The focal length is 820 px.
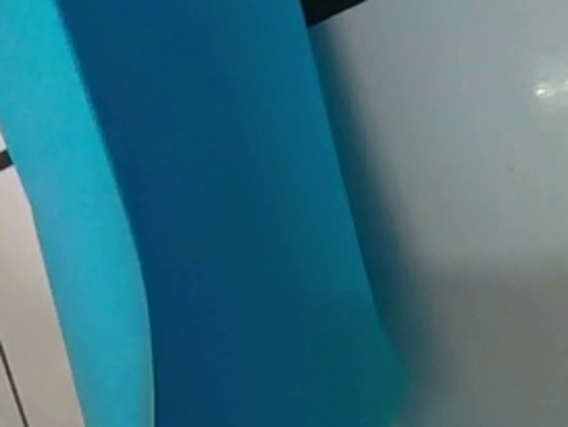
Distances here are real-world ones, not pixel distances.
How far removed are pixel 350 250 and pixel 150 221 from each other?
0.031m

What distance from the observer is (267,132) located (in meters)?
0.095

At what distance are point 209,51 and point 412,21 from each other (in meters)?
0.025

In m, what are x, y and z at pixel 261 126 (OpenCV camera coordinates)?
(-0.003, -0.010, 0.096)

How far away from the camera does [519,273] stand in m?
0.086

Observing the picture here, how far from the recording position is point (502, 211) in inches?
3.36

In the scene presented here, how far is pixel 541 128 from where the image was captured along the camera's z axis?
0.262ft

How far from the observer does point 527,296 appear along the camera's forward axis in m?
0.086

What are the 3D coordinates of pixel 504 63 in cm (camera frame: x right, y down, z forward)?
(2.0, -1.4, 8.0)

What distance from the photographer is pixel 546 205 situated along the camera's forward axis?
8.2cm

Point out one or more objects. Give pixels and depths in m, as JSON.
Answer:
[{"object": "paper", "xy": [182, 115], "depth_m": 0.104}]

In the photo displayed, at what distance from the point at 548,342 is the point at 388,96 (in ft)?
0.097

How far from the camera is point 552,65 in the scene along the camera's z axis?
0.253 ft

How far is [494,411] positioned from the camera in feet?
0.309
